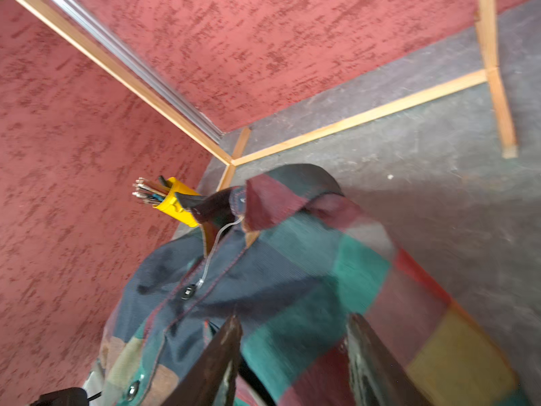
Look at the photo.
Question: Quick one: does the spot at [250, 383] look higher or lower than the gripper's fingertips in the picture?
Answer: Lower

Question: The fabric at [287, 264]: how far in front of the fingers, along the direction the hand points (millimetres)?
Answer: 87

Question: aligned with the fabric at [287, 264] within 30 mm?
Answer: No

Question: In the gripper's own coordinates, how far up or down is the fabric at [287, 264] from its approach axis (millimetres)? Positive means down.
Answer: 44

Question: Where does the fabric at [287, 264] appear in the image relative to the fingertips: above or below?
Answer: Above

